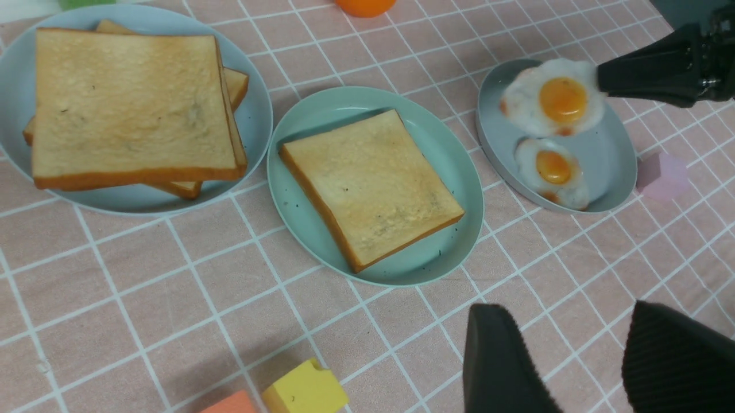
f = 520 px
[request] Could you estimate how far point (146, 29) is from the camera? Answer in m. Digits only.
[reply] 0.412
[request] Measure point (292, 135) to point (465, 192), straight line. Answer in m. Digits only.
[reply] 0.159
[request] Check whether the distance from the camera to point (162, 147) exceeds 0.69 metres. Write 1 for yes and 0 for no.
[reply] 0
